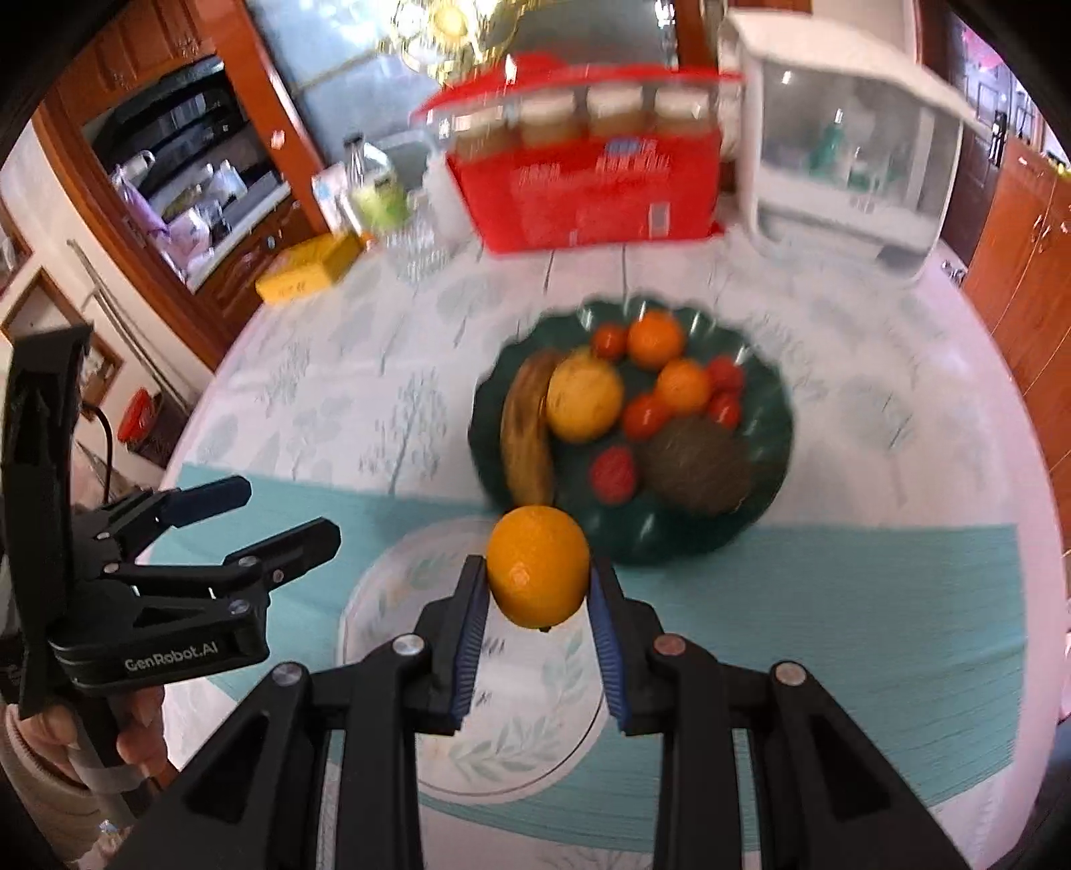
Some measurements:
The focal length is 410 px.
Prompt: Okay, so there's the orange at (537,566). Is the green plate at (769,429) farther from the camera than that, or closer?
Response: farther

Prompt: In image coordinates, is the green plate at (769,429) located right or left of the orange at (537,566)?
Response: right

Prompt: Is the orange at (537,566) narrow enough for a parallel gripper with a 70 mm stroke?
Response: yes

